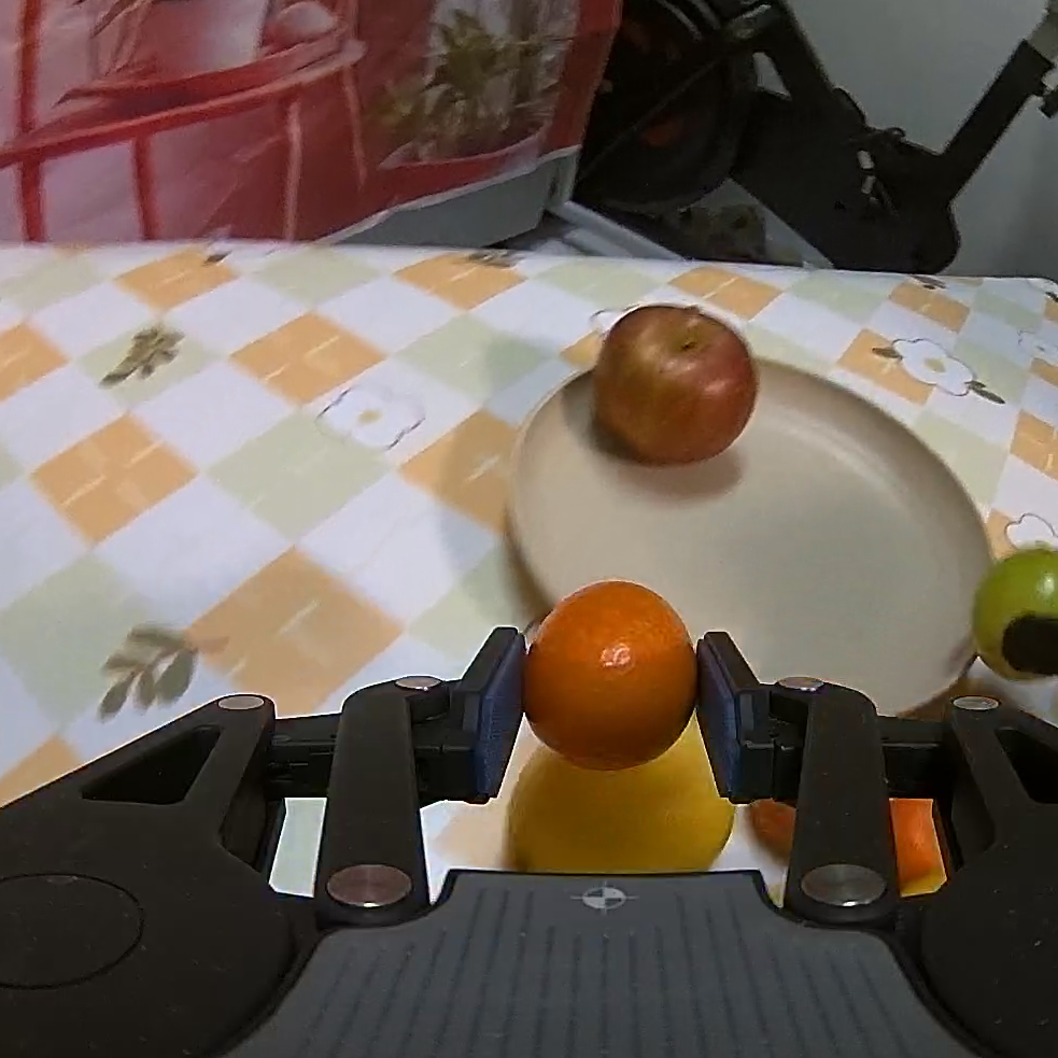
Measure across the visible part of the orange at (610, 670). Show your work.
True size ≈ 3.6 cm
Edge pixels: (610, 581), (610, 769)
Size in pixels = 769 - 581 = 188 px
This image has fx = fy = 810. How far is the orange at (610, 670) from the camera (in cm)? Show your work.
Depth = focal length · true size / size in pixels = 810 · 3.6 / 188 = 15.5 cm
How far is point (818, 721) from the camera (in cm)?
9.6
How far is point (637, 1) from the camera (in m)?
1.208
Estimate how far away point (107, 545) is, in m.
0.258
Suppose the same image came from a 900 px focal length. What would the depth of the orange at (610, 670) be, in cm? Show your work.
Depth = focal length · true size / size in pixels = 900 · 3.6 / 188 = 17.2 cm
